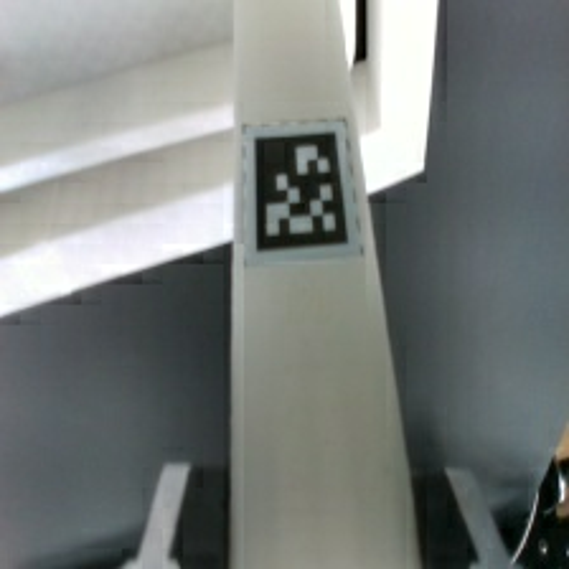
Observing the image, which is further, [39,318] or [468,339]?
[468,339]

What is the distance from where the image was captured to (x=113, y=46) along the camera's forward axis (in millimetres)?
173

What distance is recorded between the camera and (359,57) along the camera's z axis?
182mm

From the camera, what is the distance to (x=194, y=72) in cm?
17.4

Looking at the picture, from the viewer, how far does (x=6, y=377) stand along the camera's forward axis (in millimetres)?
270

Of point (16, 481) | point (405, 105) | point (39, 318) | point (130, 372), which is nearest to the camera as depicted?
point (405, 105)

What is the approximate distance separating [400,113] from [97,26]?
0.13 m

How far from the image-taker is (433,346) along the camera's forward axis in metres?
0.30

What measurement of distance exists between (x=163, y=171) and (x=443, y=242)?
0.552 feet

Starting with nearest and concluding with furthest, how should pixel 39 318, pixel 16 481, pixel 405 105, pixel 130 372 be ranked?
1. pixel 405 105
2. pixel 39 318
3. pixel 130 372
4. pixel 16 481

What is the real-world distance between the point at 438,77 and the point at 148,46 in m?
0.14

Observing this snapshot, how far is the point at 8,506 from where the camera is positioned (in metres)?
0.35

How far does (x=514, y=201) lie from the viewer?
0.788ft

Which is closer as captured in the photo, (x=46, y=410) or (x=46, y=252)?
(x=46, y=252)

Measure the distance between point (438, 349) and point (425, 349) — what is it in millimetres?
10

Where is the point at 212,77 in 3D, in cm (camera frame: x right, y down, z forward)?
(-3.3, -4.9, 17.3)

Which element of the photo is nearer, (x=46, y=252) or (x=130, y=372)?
(x=46, y=252)

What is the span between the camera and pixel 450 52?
0.627ft

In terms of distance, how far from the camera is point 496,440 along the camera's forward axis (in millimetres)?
381

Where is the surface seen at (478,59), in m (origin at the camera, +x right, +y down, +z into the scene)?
(0.092, -0.060, 0.194)

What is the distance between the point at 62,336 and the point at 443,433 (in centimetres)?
30.9

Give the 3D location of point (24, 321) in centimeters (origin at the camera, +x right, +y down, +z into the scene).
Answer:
(-16.2, 1.4, 24.7)

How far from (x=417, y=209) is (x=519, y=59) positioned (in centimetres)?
6.6
